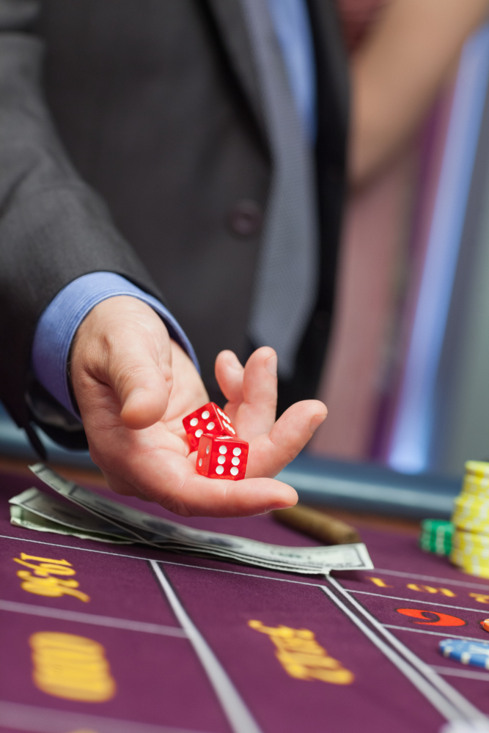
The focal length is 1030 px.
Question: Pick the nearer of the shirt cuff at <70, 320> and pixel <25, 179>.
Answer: the shirt cuff at <70, 320>

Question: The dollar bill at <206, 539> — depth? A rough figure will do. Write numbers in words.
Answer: forty-four centimetres

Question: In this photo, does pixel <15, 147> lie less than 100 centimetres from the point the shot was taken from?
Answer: yes

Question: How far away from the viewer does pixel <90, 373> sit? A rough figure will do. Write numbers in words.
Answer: forty-two centimetres

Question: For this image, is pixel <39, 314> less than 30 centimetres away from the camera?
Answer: no

